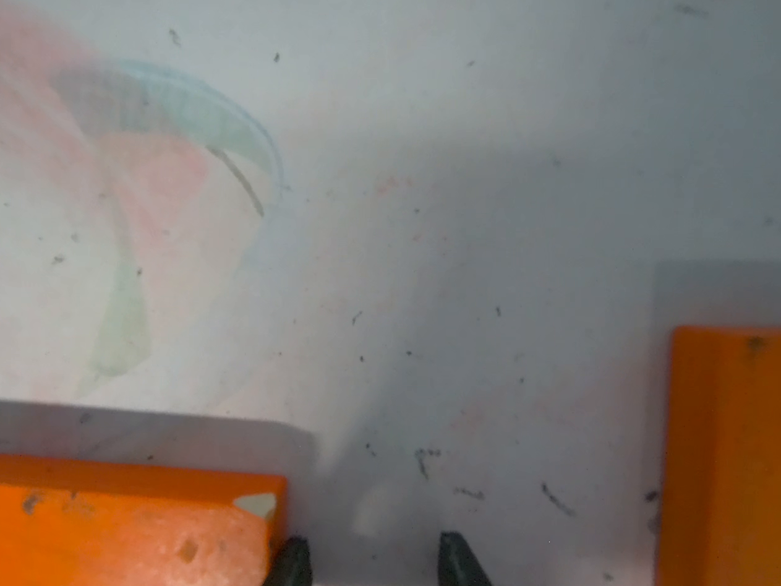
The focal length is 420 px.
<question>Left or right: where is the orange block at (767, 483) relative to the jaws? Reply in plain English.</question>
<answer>Pretty sure it's right.</answer>
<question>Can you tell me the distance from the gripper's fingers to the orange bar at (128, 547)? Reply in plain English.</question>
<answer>I estimate 2.0 inches.</answer>
